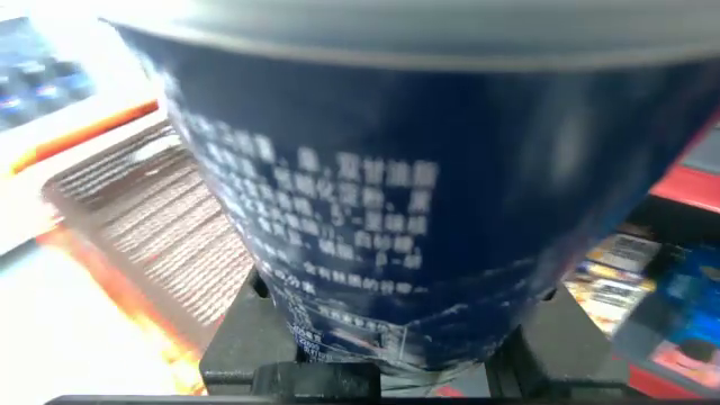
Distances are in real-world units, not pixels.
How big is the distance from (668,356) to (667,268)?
6.08 inches

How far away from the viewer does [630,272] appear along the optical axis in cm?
61.6

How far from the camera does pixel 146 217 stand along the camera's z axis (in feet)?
1.845

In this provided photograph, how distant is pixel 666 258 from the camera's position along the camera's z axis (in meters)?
0.658

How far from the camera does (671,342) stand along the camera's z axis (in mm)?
639

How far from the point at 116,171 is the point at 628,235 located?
89.3cm

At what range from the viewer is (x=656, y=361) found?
2.149ft

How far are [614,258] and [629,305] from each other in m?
0.080

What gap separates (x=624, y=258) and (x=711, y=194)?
22.3 cm

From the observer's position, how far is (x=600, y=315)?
2.112 ft

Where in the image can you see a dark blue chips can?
(371, 192)

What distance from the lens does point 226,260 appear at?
0.518 m

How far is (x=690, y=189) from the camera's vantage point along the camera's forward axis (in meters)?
0.449

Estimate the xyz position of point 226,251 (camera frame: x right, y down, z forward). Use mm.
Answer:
(-191, 64, 529)

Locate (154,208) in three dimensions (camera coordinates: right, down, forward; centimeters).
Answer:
(-32.1, 0.3, 57.4)
